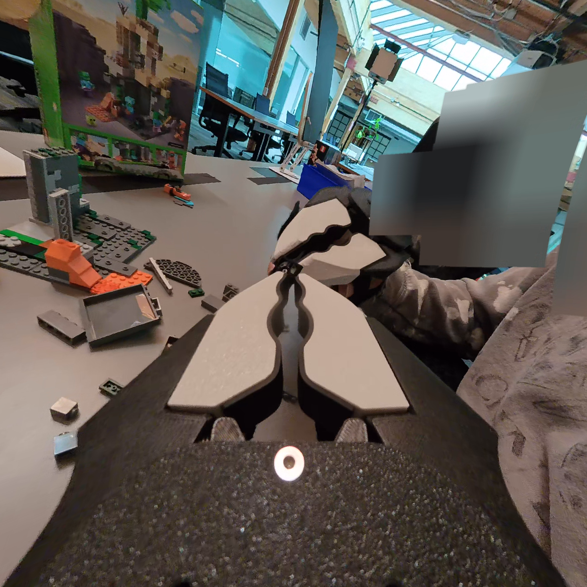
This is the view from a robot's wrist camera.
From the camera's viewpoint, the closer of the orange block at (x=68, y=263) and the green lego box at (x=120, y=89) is the orange block.
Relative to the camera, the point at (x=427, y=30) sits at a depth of 4.565 metres.
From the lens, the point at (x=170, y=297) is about 0.260 metres away.
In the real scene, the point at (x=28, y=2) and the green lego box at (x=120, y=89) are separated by 0.102 metres, point to point.
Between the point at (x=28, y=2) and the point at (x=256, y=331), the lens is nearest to the point at (x=256, y=331).
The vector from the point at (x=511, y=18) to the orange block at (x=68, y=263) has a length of 5.792 metres.
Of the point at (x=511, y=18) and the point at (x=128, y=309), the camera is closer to the point at (x=128, y=309).
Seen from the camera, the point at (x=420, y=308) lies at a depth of 0.314 metres.
